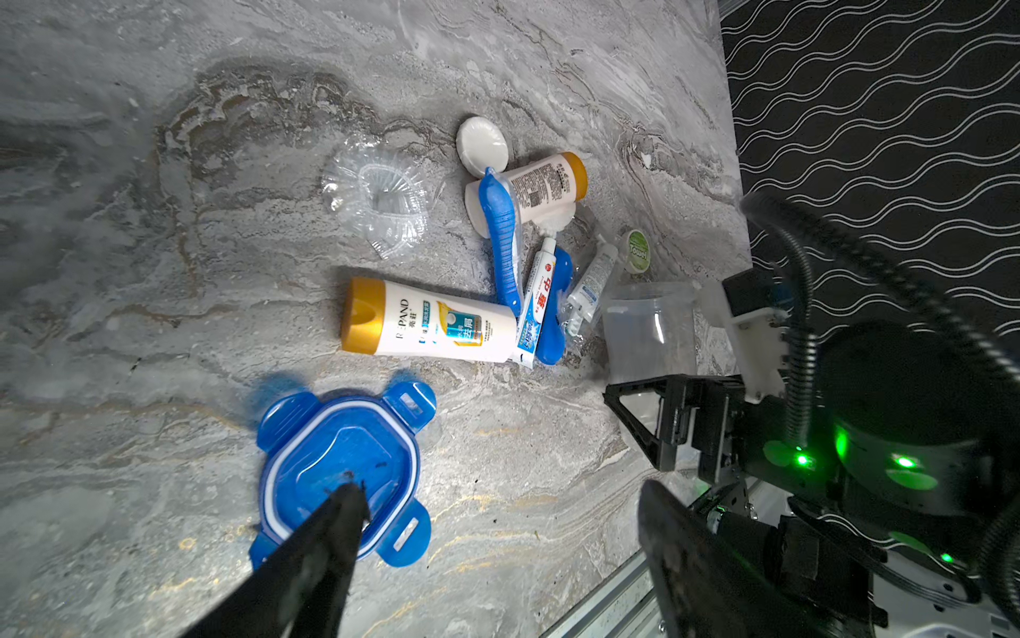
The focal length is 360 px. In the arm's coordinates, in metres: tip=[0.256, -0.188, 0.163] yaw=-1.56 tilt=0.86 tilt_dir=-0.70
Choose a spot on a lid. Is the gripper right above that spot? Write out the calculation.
Lid: at (348, 442)
Going straight down, the gripper lands at: (352, 424)
Error right in the image ≈ 0.000 m
Error up in the image ≈ -0.010 m
Image right, in the arm's axes = (cos(yaw), sin(yaw)) = (cos(-1.56), sin(-1.56)) = (0.011, -1.000)
Image up, in the arm's axes = (-sin(yaw), cos(yaw)) = (1.000, 0.011)
Move = error right × image right + error up × image up = 0.000 × (0.011, -1.000) + (-0.010) × (1.000, 0.011) = (-0.010, 0.000) m
Goal = tip + move = (0.256, -0.188) + (-0.010, 0.000) = (0.246, -0.188) m
Length of the move = √((-0.010)² + 0.000²) = 0.010 m
Lined up (within 0.02 m)? 0.010 < 0.02, so yes
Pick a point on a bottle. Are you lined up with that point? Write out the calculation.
Bottle: at (398, 320)
Going straight down, the gripper lands at: (352, 424)
Error right in the image ≈ 0.019 m
Error up in the image ≈ 0.058 m
Image right, in the arm's axes = (cos(yaw), sin(yaw)) = (cos(-1.56), sin(-1.56)) = (0.011, -1.000)
Image up, in the arm's axes = (-sin(yaw), cos(yaw)) = (1.000, 0.011)
Move = error right × image right + error up × image up = 0.019 × (0.011, -1.000) + 0.058 × (1.000, 0.011) = (0.058, -0.018) m
Goal = tip + move = (0.256, -0.188) + (0.058, -0.018) = (0.314, -0.206) m
Length of the move = √(0.058² + (-0.018)²) = 0.061 m
Lined up (within 0.02 m)? 0.061 ≥ 0.02, so no
